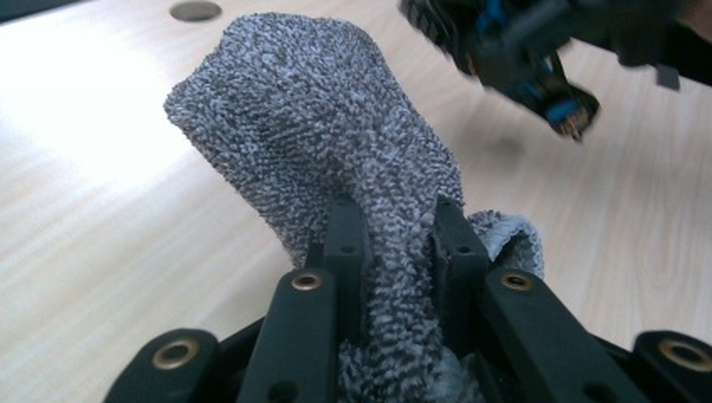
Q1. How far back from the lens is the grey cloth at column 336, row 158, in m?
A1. Around 0.099 metres

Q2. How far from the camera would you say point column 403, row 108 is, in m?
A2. Around 0.121 metres

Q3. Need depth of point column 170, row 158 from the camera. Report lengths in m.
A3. Around 0.239 metres

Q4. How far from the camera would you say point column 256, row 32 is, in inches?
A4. Around 4.3 inches

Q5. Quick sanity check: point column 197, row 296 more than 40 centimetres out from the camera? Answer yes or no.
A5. No

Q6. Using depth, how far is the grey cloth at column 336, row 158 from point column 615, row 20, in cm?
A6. Around 13.2 centimetres

